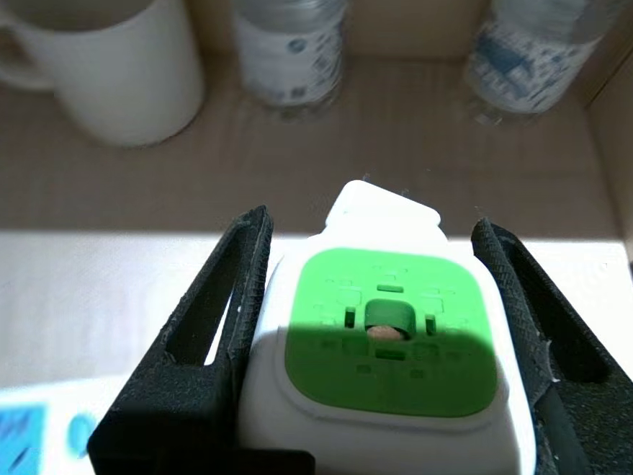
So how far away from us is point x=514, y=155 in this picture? 32.0 cm
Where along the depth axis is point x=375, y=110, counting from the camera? 33.7 cm
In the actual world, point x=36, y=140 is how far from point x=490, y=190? 31.4 cm
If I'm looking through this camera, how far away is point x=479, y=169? 31.6 cm
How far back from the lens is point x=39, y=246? 30.2 cm
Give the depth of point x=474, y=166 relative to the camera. 31.7 cm
